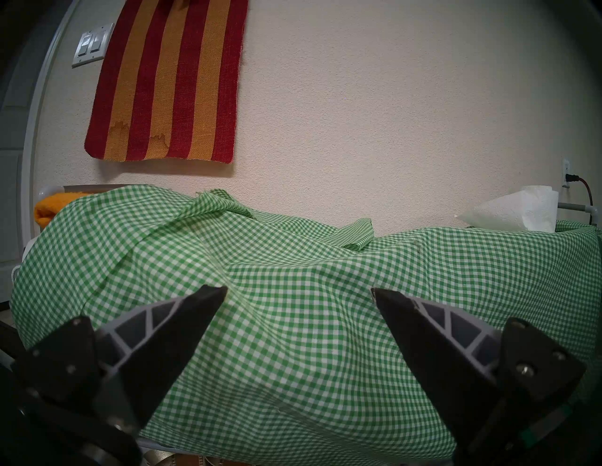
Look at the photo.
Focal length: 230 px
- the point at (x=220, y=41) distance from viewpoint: 45 centimeters
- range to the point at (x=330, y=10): 46 centimeters
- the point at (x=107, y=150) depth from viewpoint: 43 centimeters
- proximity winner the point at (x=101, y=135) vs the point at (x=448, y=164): the point at (x=101, y=135)
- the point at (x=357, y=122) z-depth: 51 centimeters
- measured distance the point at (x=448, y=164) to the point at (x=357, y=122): 26 centimeters
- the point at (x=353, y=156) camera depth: 52 centimeters
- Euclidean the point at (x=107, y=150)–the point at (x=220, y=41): 35 centimeters
